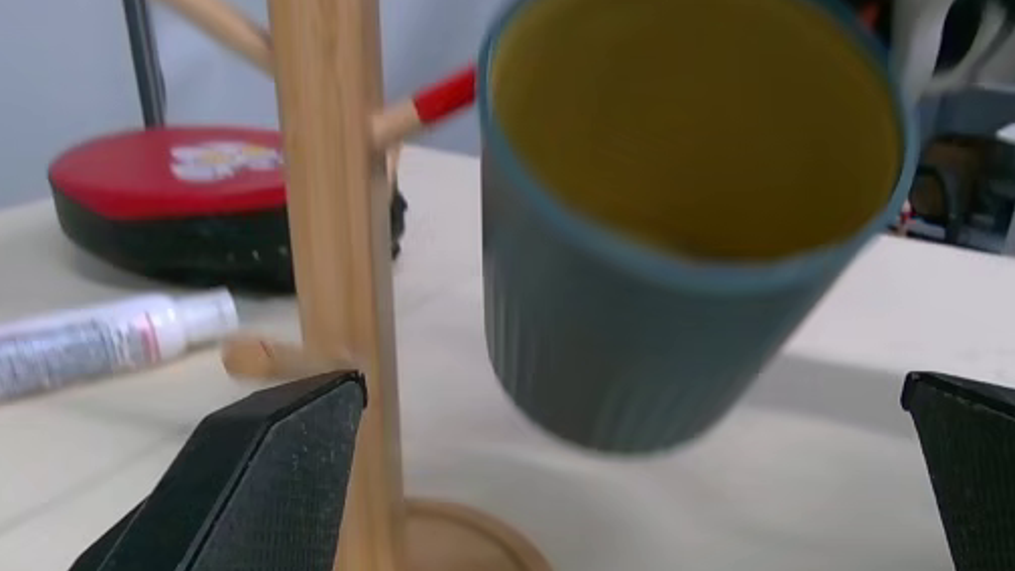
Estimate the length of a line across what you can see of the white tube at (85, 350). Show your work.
Actual size ≈ 3.7 cm
Endpoints: (77, 308), (91, 380)
Size in the image = sqrt((91 - 77)^2 + (380 - 308)^2) = 73 px
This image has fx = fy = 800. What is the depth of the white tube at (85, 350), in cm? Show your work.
Depth = focal length * actual size / size in the image = 800 * 3.7 / 73 = 40.5 cm
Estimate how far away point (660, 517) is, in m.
0.335
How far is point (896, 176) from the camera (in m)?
0.165
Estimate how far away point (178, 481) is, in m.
0.068
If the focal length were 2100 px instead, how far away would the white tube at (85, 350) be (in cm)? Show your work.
Depth = focal length * actual size / size in the image = 2100 * 3.7 / 73 = 106.4 cm
